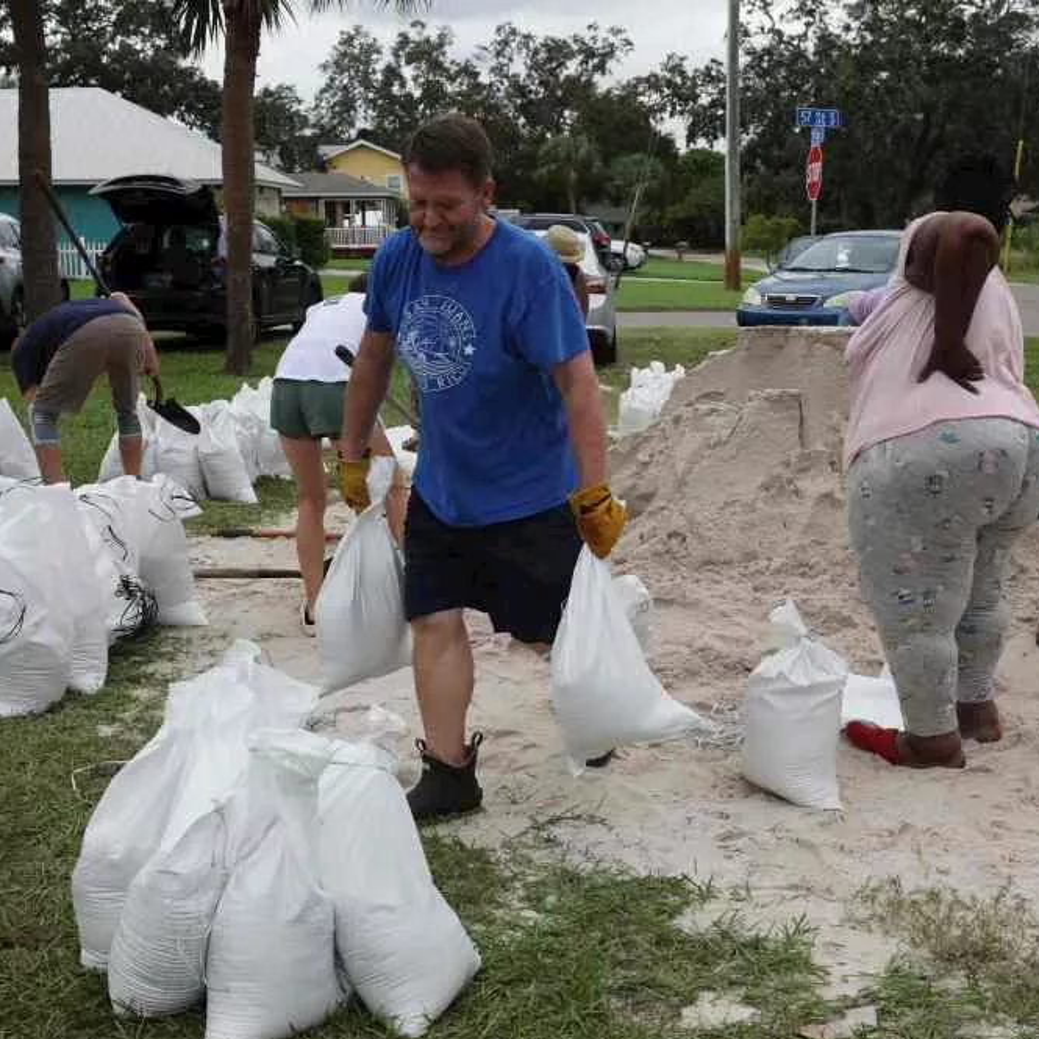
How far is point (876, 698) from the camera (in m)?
4.543
